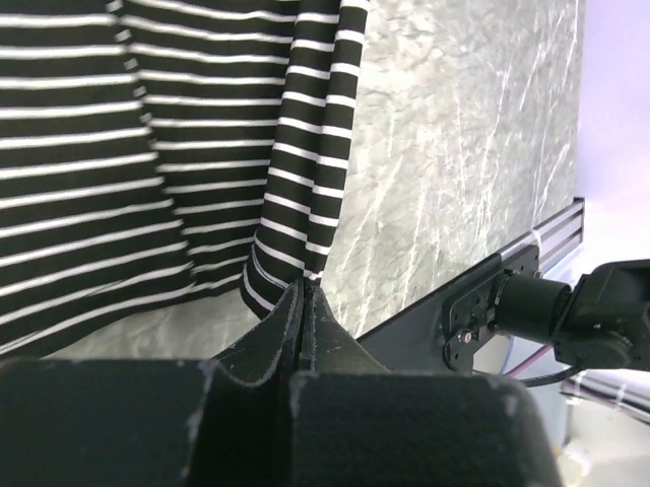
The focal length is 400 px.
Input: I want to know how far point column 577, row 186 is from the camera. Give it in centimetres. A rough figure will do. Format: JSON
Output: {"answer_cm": 59}
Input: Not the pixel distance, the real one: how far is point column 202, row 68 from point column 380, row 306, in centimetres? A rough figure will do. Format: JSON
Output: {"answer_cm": 20}
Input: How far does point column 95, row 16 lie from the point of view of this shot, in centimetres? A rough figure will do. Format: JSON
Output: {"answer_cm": 14}
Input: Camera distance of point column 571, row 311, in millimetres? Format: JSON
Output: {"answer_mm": 337}
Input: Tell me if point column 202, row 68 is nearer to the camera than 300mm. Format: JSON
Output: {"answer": true}
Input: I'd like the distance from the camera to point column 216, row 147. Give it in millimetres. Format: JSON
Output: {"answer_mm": 177}
